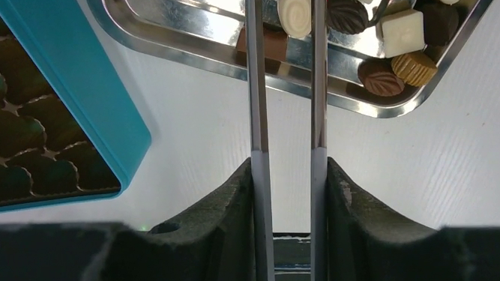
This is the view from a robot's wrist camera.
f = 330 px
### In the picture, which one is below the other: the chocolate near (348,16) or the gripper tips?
The gripper tips.

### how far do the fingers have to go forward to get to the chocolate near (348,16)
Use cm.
About 11.2 cm.

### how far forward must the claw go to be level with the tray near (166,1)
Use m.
About 0.128 m.

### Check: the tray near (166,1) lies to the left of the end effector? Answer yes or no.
Yes.

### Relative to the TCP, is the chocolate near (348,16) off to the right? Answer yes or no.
Yes.

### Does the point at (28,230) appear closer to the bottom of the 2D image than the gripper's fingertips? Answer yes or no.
Yes.

